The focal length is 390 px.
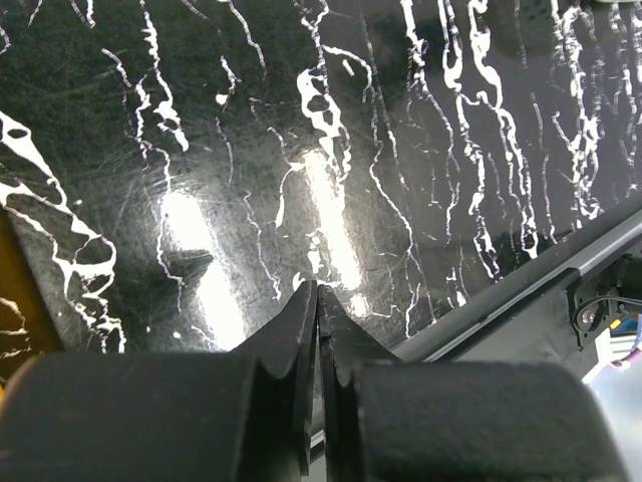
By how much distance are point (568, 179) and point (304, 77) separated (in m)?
0.306

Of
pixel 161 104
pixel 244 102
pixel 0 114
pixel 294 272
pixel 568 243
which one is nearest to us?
pixel 0 114

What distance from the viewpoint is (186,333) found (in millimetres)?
216

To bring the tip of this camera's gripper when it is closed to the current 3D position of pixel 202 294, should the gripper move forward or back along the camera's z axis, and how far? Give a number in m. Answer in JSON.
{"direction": "forward", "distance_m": 0.070}

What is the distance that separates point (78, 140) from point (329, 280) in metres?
0.161

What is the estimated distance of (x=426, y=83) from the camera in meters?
0.293

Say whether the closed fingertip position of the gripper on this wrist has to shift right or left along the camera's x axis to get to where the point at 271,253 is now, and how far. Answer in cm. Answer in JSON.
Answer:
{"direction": "left", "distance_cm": 2.9}

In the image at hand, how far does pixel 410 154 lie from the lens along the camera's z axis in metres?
0.289

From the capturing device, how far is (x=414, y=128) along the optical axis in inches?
11.39

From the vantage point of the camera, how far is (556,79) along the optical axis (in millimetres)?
375

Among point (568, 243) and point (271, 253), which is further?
point (568, 243)

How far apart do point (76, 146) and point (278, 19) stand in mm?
134

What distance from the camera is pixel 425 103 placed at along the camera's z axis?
0.294 m

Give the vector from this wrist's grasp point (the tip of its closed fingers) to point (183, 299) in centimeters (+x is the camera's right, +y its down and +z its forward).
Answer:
(-7.4, 1.1, 6.4)

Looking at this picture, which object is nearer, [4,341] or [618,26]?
[4,341]

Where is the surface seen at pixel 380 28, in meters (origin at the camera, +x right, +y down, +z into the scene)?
(0.040, -0.150, 0.269)

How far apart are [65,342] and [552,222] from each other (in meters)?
0.411

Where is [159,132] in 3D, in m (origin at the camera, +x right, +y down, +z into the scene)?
(-0.085, -0.059, 0.203)

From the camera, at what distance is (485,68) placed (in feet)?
1.062

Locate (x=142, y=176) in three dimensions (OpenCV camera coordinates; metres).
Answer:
(-0.092, -0.035, 0.200)

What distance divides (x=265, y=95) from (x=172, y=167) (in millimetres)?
70

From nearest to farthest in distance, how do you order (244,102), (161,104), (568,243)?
(161,104), (244,102), (568,243)

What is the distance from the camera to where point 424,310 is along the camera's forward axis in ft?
1.002

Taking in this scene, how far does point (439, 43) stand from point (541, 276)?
245mm

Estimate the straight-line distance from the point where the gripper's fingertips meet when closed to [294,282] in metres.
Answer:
0.099

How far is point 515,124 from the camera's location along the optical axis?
347mm
